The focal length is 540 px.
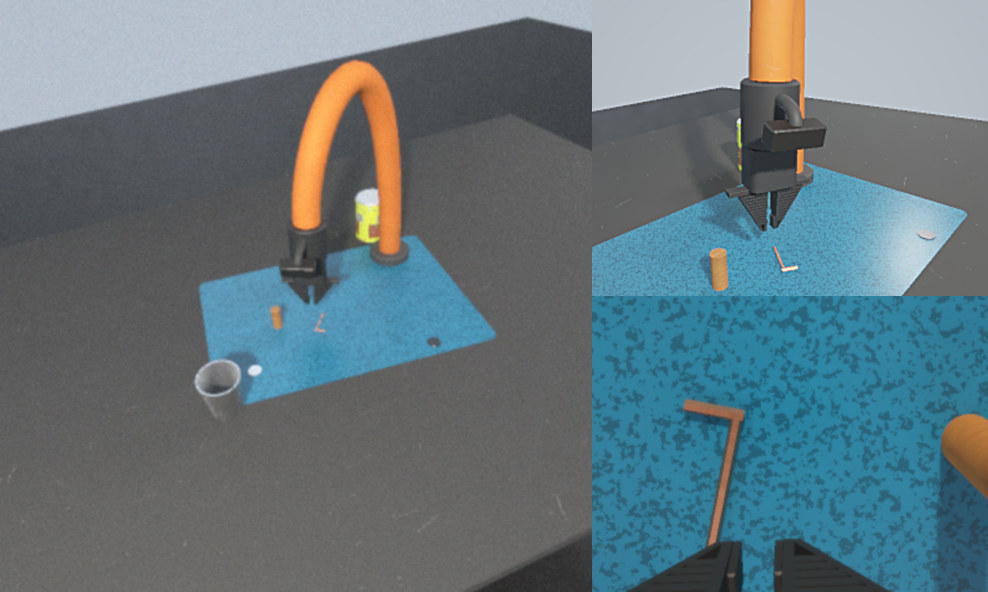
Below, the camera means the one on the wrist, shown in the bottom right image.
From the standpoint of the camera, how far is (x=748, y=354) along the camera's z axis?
0.178m

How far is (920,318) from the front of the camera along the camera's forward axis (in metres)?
0.177

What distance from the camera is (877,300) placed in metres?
0.174

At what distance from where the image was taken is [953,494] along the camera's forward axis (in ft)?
0.640

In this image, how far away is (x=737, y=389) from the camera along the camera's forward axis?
0.182m

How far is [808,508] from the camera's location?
195 mm
